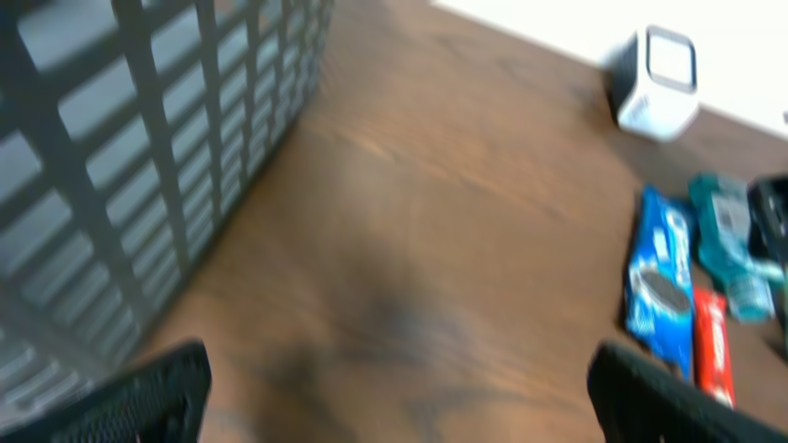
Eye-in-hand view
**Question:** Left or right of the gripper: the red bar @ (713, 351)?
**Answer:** right

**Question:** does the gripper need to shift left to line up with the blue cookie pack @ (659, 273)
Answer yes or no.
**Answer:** no

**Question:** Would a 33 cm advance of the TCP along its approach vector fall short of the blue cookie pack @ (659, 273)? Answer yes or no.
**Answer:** no

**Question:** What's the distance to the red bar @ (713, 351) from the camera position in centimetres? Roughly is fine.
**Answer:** 33 cm

